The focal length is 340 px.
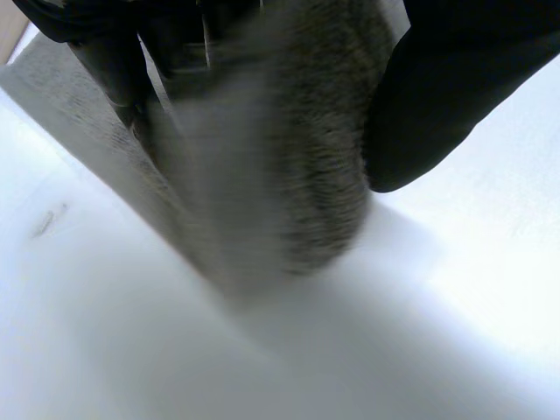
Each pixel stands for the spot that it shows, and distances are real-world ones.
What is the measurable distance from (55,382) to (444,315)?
0.219m

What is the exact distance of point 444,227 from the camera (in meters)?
0.172

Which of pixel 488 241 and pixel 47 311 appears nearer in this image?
pixel 488 241

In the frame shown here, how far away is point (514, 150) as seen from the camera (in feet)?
0.555

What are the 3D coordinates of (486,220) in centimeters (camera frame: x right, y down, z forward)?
(10.2, 0.4, 16.8)

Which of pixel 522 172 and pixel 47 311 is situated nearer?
pixel 522 172

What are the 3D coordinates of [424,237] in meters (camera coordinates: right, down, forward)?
(0.073, 0.012, 0.173)

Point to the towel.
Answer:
(316, 157)

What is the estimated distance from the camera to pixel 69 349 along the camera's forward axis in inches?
8.03

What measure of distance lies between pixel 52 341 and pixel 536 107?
11.78 inches

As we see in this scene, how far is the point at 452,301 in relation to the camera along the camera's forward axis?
0.539 feet

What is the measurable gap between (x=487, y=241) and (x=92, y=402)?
22.7cm

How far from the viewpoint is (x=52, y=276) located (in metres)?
0.220

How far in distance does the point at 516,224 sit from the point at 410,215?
0.049 meters

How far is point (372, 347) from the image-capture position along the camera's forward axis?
166 mm

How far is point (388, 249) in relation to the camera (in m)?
0.176

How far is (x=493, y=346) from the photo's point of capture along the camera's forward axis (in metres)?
0.156
